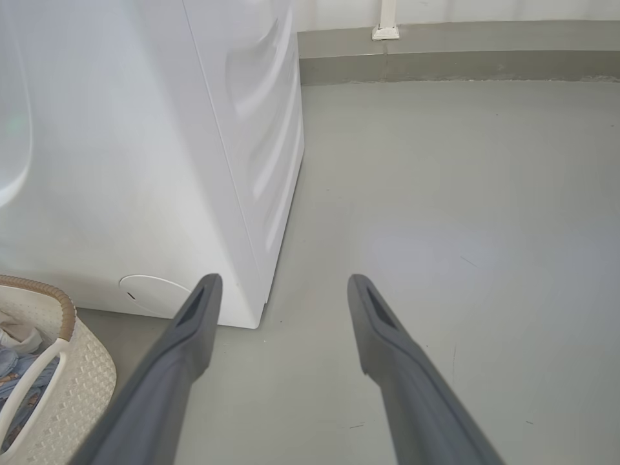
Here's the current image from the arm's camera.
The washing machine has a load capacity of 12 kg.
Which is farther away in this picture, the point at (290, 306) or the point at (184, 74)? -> The point at (290, 306)
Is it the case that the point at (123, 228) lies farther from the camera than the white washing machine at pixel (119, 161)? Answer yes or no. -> Yes
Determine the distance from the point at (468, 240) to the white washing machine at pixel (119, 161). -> Around 18 inches
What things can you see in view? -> I can see a white washing machine, a cream basket with clothes in it, a grey floor with a raised ledge, and the two fingers of my gripper.
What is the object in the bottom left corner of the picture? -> A laundry basket
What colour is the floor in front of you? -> Grey
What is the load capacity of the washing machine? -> 12 kg
